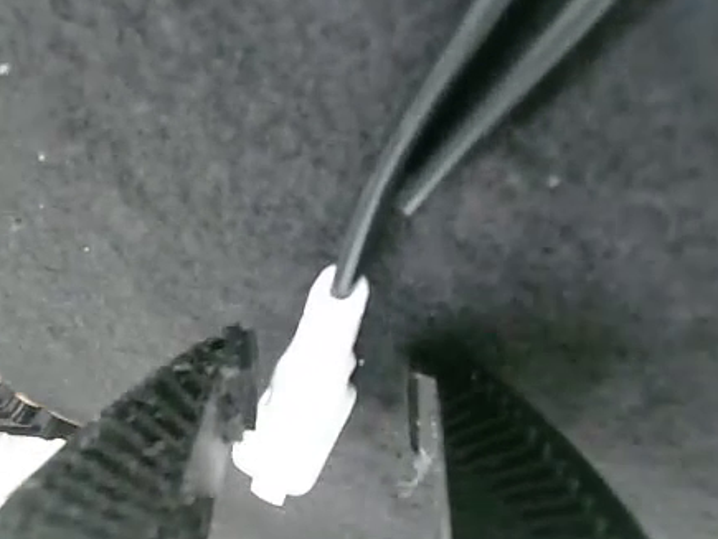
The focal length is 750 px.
Can you tell me whether point (263, 139) or point (520, 35) is closer to the camera? Reply in plain English.
Answer: It looks like point (520, 35) is nearer.
What depth would a depth sensor at the camera report for point (585, 157)? Reply in plain English.
Answer: I'd estimate 0.081 metres.
As seen in the photo, which lies farther from the camera: point (53, 165) or point (236, 74)? Reply in plain English.
Answer: Point (53, 165) is farther.
